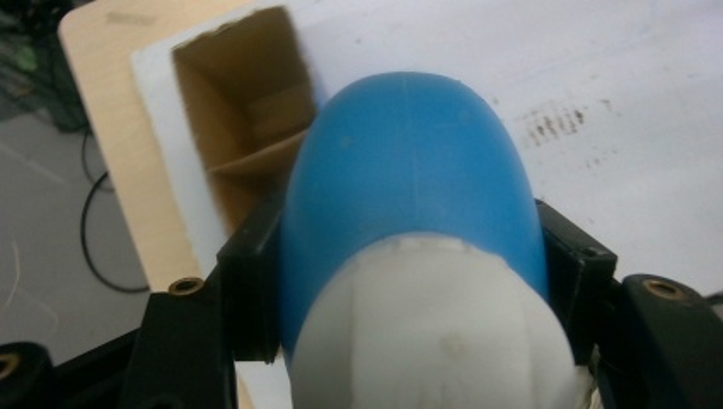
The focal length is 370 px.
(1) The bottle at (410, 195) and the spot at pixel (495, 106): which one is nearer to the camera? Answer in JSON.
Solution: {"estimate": "bottle at (410, 195)"}
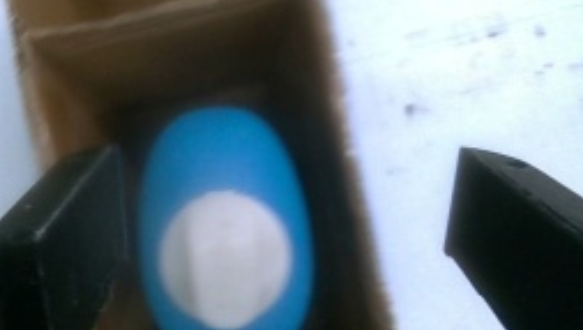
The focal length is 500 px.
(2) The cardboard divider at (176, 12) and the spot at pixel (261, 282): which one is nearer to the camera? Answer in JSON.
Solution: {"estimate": "spot at pixel (261, 282)"}
